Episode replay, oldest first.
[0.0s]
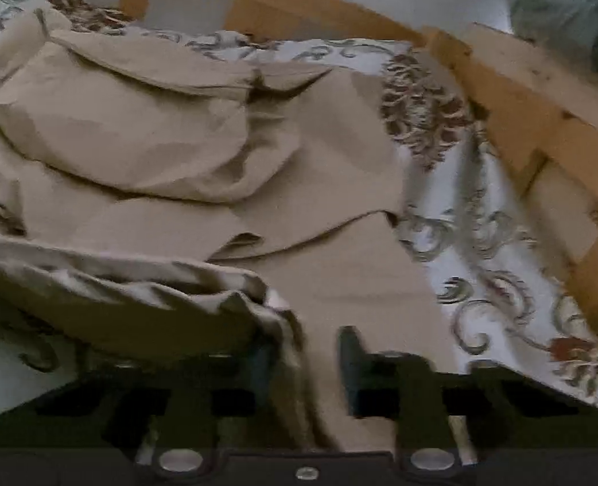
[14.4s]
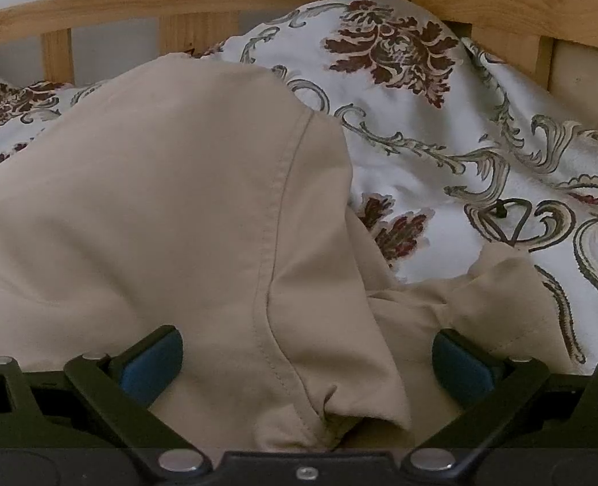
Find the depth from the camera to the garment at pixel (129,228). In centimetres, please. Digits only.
14.3
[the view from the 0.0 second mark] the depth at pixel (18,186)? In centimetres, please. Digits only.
24.8
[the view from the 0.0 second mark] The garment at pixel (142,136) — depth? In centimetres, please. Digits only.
32.4
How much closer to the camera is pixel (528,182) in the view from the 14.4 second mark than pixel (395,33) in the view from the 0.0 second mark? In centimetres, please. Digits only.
42.1
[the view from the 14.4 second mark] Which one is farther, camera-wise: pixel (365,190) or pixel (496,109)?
pixel (496,109)
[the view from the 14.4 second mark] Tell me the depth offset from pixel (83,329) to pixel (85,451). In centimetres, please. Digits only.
-6.7
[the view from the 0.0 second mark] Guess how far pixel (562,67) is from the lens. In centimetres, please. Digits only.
42.0
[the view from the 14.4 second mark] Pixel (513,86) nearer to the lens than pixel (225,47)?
Yes
